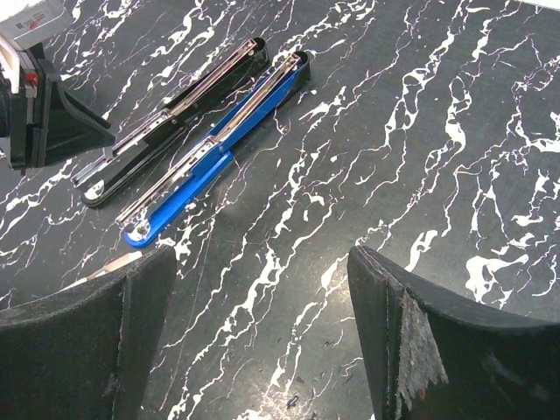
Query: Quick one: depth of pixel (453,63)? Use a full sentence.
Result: Pixel (453,63) is at a depth of 36.5 centimetres.
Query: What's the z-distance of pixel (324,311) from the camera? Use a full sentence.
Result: The camera's distance to pixel (324,311) comes out to 31.5 centimetres.
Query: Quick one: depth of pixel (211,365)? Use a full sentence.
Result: Pixel (211,365) has a depth from the camera of 32.4 centimetres.
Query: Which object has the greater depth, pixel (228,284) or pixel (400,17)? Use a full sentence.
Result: Comparing pixel (400,17) and pixel (228,284), the more distant object is pixel (400,17).
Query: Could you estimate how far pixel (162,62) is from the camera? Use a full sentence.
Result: Relative to the camera, pixel (162,62) sits at a depth of 47.2 centimetres.
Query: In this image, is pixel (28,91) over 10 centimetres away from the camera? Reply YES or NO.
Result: YES.
